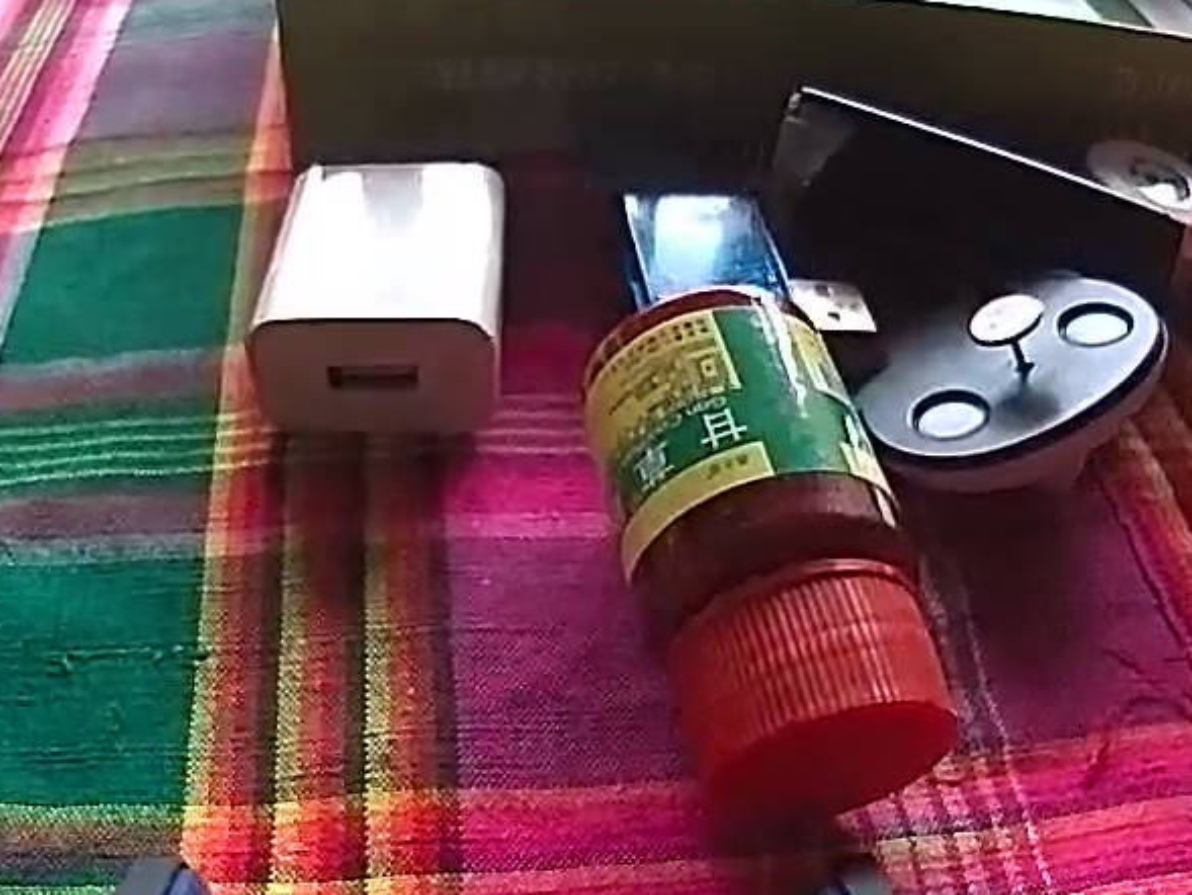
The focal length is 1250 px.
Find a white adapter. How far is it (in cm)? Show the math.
Pixel: (375, 331)
Opposite edges: (260, 298), (498, 298)
Apparent size = 498 - 260 = 238 px
Physical size: about 3.1 cm
Depth = focal length * physical size / apparent size = 1250 * 3.1 / 238 = 16.3 cm
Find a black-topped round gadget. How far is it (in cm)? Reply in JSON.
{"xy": [1004, 395], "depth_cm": 15.5}
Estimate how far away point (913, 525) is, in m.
0.161
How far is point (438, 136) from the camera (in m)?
0.207
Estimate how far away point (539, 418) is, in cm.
17.3
